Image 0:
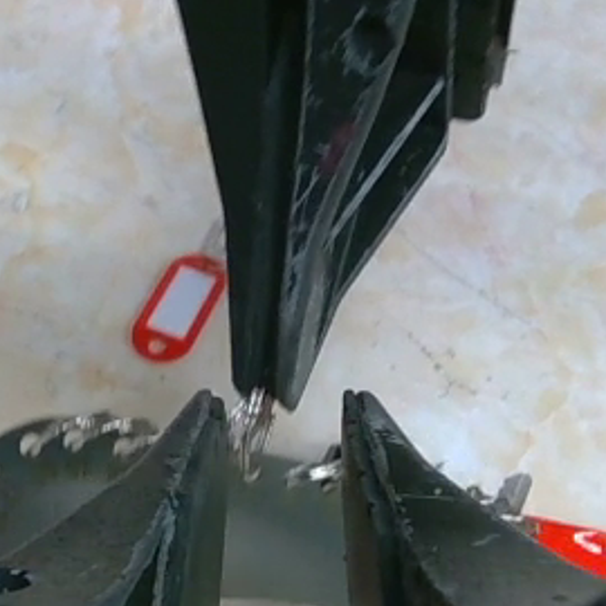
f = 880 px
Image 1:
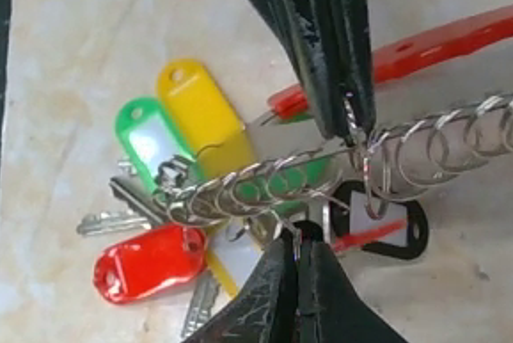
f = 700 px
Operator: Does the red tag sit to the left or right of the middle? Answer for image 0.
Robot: left
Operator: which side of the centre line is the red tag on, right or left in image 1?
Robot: left
